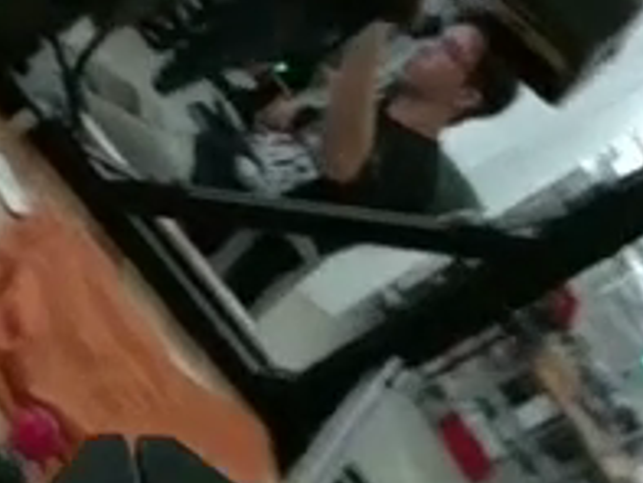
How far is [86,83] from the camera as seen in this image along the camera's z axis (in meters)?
0.76

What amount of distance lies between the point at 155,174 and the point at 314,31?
451mm

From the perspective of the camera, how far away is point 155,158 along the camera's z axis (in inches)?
30.48

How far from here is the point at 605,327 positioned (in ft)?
14.20

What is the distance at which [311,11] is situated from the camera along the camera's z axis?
33.5cm

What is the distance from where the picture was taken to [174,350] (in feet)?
2.42

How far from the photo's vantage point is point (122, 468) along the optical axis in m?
0.09

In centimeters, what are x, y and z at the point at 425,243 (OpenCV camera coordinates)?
(7.1, 0.2, 82.1)

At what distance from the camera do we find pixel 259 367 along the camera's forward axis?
2.822 feet

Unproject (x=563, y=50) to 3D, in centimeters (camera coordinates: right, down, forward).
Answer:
(6.3, -5.1, 31.6)

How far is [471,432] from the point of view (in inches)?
167.33

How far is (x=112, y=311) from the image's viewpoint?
25.31 inches

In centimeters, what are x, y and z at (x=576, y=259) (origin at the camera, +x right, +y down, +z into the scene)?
(17.1, 1.4, 80.9)
